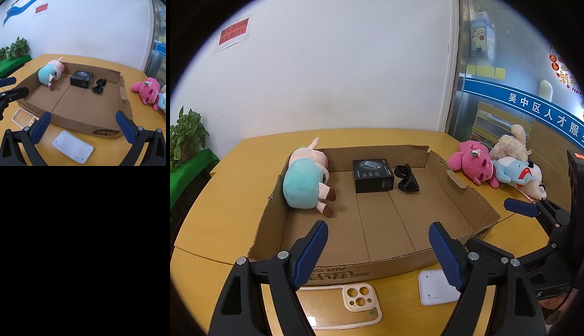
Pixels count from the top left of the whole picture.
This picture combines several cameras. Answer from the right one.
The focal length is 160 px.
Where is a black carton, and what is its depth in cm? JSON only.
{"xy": [373, 176], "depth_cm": 39.3}
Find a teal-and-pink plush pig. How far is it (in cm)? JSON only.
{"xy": [305, 180], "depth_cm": 28.8}
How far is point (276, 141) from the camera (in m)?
0.67
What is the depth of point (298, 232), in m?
0.28
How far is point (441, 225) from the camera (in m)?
0.10
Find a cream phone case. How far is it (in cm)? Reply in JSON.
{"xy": [361, 299], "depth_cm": 19.2}
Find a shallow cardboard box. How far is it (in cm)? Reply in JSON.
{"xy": [455, 204], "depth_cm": 39.6}
